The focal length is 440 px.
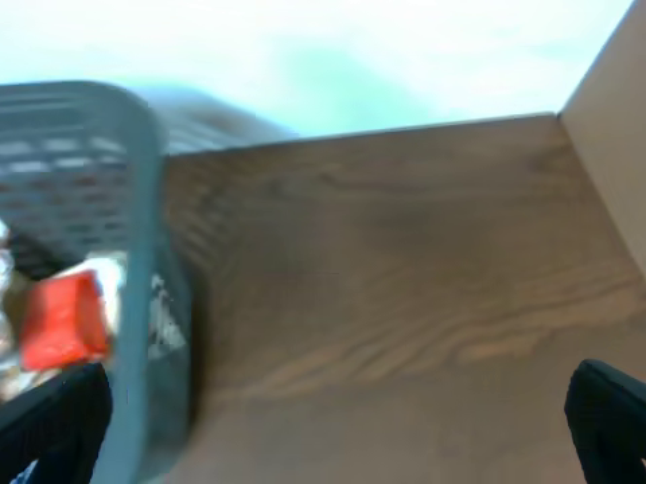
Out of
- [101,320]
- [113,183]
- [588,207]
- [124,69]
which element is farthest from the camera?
[588,207]

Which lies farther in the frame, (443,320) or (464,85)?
(464,85)

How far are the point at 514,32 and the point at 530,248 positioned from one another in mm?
271

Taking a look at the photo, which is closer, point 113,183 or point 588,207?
point 113,183

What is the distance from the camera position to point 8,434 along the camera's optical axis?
6.7 cm

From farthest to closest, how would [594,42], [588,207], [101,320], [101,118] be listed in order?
[588,207] → [594,42] → [101,320] → [101,118]

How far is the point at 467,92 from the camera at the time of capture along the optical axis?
60.1cm

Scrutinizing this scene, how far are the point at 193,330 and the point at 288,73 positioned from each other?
0.328 m

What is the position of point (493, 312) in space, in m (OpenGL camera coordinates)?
(0.209, -0.086, -0.527)

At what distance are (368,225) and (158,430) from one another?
1.159ft

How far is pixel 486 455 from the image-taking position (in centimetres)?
45.4

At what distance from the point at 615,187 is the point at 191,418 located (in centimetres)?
61.0

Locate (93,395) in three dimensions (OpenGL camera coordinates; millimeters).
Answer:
(-47, -32, -91)

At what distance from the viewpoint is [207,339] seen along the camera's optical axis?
514mm

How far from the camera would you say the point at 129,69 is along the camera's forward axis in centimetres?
49.7

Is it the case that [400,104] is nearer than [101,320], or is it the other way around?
[101,320]

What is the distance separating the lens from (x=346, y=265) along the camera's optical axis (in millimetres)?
557

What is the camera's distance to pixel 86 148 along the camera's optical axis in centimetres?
35.0

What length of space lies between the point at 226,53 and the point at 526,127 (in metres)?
0.460

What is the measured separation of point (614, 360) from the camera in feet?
1.635

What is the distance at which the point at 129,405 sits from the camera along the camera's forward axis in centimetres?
22.5

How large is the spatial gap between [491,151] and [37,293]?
1.967 ft

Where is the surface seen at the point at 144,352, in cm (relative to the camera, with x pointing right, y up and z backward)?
(-9.7, -6.1, -24.2)
